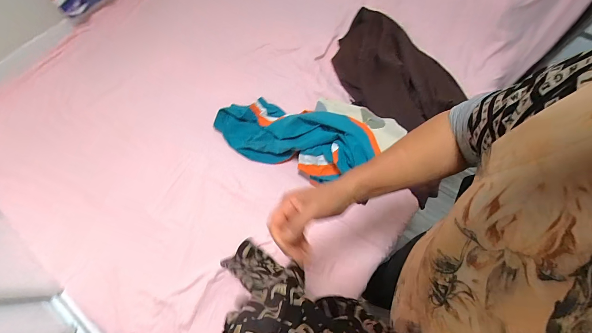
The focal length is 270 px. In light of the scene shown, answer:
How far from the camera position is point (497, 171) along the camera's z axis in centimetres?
21.3

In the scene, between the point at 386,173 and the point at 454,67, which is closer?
the point at 386,173

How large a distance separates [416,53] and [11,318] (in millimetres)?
1465

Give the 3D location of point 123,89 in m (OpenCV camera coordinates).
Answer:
(-0.698, -0.313, 1.108)

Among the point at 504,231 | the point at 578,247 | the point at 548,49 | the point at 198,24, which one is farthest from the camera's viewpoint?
the point at 198,24

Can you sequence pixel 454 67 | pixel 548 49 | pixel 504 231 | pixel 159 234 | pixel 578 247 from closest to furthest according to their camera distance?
pixel 578 247 < pixel 504 231 < pixel 159 234 < pixel 454 67 < pixel 548 49

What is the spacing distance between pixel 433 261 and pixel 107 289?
885 mm

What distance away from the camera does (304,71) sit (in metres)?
1.024

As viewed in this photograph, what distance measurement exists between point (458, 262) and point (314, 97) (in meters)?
0.850

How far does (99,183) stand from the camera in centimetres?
91.1

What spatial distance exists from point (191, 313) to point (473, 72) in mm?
1218

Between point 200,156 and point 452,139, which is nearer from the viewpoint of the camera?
point 452,139

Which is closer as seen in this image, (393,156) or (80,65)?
(393,156)

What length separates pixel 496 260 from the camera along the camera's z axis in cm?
22.1

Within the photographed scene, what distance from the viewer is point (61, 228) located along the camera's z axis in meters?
0.847

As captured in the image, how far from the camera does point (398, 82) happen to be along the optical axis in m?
0.967

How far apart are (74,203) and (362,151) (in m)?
0.920

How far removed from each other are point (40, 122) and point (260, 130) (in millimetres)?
843

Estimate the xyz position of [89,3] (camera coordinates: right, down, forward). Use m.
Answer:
(-0.814, -0.641, 1.078)

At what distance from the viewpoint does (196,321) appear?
0.741 meters

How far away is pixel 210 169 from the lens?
88.2 centimetres

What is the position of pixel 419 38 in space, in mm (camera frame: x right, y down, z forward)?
(491, -511, 1089)

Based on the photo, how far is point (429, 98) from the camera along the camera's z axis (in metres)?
0.993
